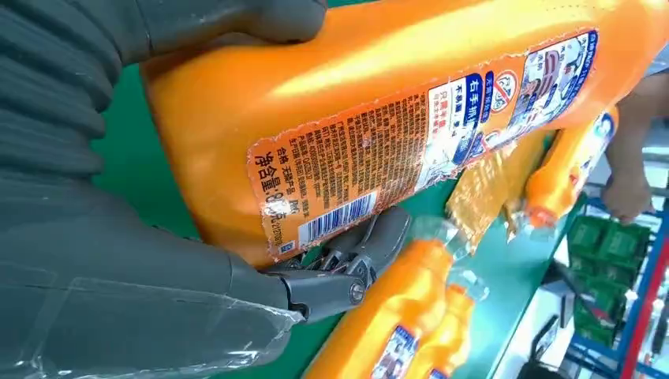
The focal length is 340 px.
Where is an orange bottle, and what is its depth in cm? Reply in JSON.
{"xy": [556, 183], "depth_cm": 52.9}
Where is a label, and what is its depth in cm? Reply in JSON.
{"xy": [400, 349], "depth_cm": 30.3}
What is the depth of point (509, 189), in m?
0.534
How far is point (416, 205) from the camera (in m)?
0.387
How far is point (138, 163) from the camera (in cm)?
19.8
